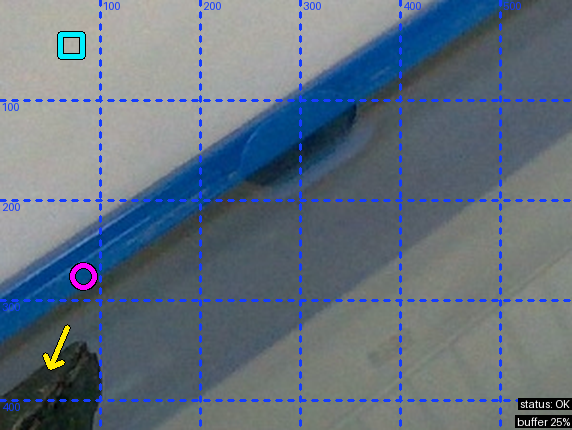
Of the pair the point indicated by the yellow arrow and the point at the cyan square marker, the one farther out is the point at the cyan square marker.
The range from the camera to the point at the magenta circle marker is 430 millimeters.
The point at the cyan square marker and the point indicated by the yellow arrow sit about 365 millimeters from each other.
